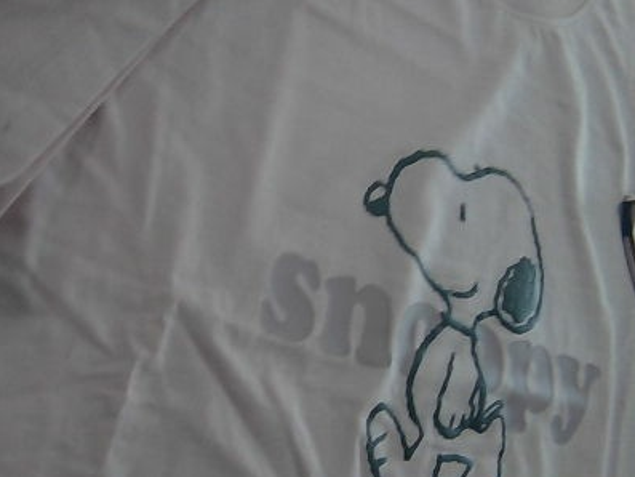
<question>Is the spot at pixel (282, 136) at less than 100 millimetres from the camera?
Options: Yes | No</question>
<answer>No</answer>
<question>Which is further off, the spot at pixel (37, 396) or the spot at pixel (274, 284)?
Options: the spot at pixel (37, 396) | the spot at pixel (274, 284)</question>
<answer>the spot at pixel (274, 284)</answer>
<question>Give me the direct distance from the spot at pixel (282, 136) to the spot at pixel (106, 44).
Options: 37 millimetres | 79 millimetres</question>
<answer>79 millimetres</answer>
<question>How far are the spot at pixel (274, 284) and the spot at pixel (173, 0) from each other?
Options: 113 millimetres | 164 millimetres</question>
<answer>113 millimetres</answer>
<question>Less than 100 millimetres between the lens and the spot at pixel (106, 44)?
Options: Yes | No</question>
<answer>No</answer>
